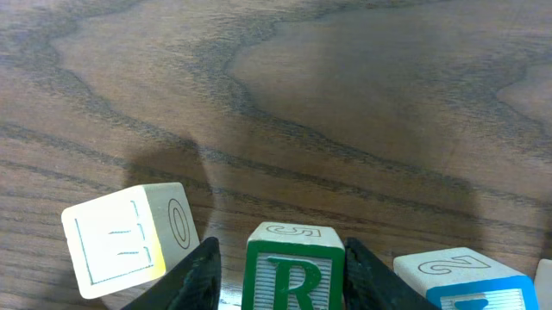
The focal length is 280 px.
Q: How much distance separates the camera from the surface at (x=38, y=202)?
A: 12.4 cm
Q: Can you tell how far the surface at (x=509, y=74) is from the camera?
A: 11.2 cm
Q: Report the point-to-point distance between the surface at (x=454, y=266) and the surface at (x=38, y=202).
A: 17.0 cm
Q: How far does the surface at (x=163, y=68) lie from the point of view of this shot?
A: 12.3 cm
Q: How far does the camera sit from the surface at (x=481, y=75)?
A: 11.2 cm
Q: What's the depth to the surface at (x=454, y=266)?
A: 9.2 cm
